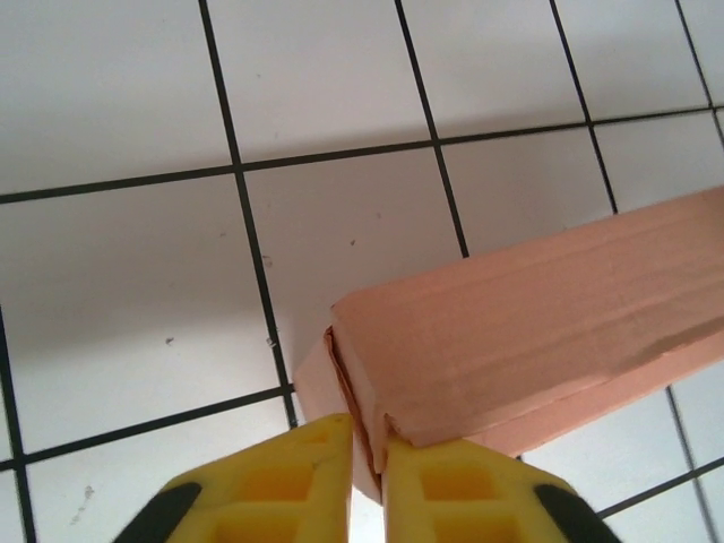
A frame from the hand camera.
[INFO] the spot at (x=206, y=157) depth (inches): 8
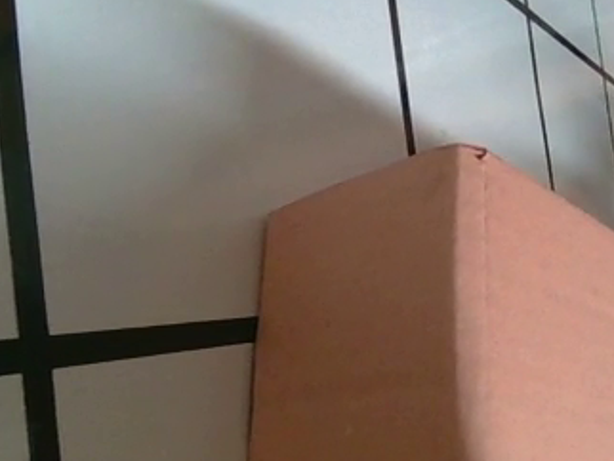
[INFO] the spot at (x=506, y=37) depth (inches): 10
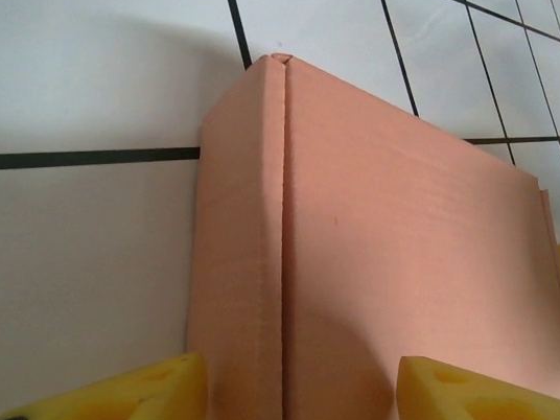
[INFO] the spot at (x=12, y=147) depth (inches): 4
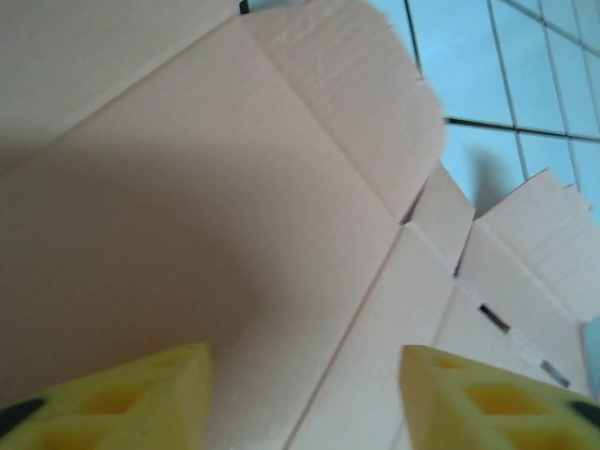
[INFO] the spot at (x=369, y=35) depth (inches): 7
